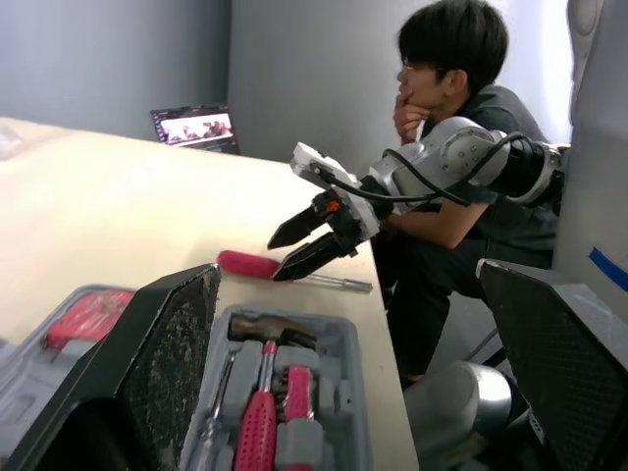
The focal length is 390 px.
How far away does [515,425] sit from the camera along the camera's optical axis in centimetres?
35.0

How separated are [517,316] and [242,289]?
325 millimetres

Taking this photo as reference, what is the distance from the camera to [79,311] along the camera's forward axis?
0.293 meters

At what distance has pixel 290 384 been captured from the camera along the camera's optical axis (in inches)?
10.58

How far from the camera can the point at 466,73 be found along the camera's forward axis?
2.770 ft

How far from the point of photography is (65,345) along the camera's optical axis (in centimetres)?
26.9

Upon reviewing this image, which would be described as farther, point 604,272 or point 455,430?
point 455,430

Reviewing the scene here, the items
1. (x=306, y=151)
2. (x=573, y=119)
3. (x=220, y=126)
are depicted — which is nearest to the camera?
(x=573, y=119)

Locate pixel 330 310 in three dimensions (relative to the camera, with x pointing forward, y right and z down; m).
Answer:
(0.382, 0.012, 0.071)

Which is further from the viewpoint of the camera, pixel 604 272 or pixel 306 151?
pixel 306 151

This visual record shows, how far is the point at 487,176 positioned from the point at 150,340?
1.182 ft

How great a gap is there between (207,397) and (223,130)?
101.7cm

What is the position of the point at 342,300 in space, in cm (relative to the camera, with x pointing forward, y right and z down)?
(39.9, 2.6, 6.4)

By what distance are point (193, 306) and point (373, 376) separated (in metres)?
0.259

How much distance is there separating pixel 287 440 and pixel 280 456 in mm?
10

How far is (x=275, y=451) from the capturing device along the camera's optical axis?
9.13 inches

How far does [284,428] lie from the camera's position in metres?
0.241

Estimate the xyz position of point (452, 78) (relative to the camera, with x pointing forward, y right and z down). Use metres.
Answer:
(0.853, 0.302, -0.362)

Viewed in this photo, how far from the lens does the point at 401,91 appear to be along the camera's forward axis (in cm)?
92.9

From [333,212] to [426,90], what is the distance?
2.159ft

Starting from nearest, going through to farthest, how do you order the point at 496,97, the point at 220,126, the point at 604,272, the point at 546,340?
the point at 546,340 → the point at 604,272 → the point at 496,97 → the point at 220,126

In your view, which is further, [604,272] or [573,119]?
[573,119]

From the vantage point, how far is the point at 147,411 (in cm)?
6.2
